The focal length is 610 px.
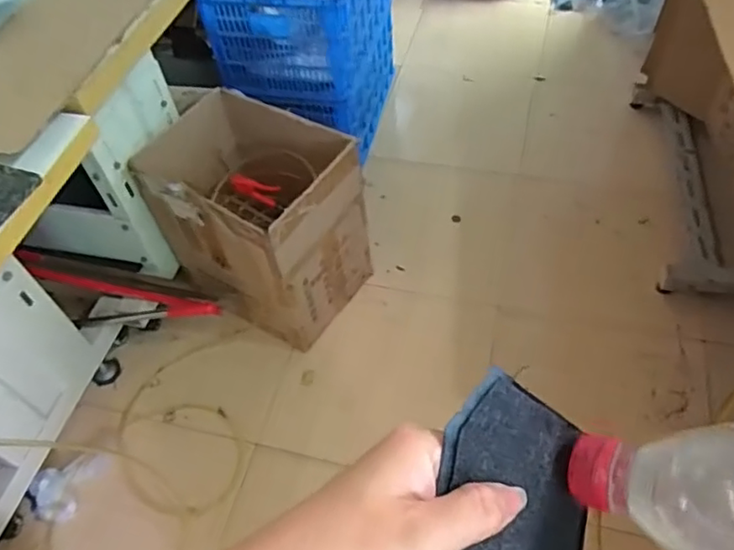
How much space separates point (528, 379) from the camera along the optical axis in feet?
4.837

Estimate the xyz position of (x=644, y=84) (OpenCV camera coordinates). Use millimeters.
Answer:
(823, -565, 1792)

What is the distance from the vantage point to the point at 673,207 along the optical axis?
1607 millimetres

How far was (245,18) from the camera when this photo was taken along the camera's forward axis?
1478mm

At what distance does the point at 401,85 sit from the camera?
2.018 metres

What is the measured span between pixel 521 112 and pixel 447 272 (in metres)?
0.662

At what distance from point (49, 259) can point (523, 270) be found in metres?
1.169

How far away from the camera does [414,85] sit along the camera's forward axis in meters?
1.989

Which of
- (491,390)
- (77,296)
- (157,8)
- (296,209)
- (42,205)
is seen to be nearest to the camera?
(491,390)

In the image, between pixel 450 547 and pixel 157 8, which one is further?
pixel 157 8

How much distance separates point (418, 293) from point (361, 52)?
2.198 ft

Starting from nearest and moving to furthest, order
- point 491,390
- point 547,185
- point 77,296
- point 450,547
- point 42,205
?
point 450,547 → point 491,390 → point 42,205 → point 77,296 → point 547,185

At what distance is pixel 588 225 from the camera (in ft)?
5.408

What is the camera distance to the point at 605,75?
6.347 feet

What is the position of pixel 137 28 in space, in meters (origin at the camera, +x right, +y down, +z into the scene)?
(-0.386, -0.414, 1.019)

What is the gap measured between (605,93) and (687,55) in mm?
285

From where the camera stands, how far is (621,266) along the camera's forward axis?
60.79 inches

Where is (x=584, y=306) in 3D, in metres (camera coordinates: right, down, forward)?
(0.543, 0.078, 1.515)

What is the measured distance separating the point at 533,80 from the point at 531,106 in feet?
0.363

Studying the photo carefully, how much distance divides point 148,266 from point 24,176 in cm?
67.1

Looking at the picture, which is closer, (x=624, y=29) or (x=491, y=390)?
(x=491, y=390)

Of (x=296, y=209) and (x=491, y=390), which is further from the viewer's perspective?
(x=296, y=209)

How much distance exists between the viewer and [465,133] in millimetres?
1886
